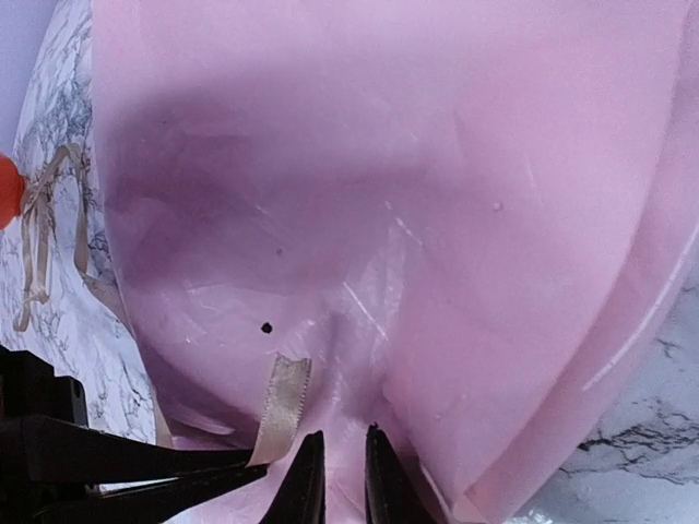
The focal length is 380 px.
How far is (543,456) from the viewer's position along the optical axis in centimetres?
8.0

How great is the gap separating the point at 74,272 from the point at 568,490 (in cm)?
30.9

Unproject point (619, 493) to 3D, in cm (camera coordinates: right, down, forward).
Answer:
(7.8, 6.5, 7.1)

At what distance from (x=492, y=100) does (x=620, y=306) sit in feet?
0.199

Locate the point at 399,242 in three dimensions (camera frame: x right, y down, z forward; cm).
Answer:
(1.6, -0.5, 10.0)

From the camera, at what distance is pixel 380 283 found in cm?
10.3

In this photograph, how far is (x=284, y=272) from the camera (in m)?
0.106

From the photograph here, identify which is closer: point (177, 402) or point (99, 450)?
point (99, 450)

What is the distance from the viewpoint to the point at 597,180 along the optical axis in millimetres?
74

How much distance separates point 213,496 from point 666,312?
141 millimetres

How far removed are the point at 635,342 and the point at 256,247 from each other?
0.345ft

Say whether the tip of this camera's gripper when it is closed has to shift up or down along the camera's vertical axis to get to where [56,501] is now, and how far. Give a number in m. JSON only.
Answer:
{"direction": "down", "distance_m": 0.021}

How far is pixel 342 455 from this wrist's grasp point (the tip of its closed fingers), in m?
0.017

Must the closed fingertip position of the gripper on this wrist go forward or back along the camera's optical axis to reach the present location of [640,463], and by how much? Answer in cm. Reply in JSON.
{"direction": "back", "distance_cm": 2.5}

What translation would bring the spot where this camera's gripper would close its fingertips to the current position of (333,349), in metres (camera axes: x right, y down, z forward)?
(-0.003, -0.026, 0.014)

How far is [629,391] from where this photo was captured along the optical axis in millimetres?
73

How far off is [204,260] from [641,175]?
123mm

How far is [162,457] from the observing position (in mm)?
95

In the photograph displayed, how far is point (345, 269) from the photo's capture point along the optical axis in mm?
104

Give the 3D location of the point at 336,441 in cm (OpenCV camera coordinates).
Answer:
(-0.1, 5.7, 10.9)

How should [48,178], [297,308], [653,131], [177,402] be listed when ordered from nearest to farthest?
[653,131]
[297,308]
[177,402]
[48,178]

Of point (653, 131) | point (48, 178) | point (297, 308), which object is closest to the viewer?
point (653, 131)

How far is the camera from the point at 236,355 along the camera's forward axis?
0.116 meters

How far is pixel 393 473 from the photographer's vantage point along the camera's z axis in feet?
0.234

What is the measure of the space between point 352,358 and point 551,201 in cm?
6.8

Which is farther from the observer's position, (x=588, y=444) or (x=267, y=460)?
(x=267, y=460)

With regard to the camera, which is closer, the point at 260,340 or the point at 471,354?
the point at 471,354
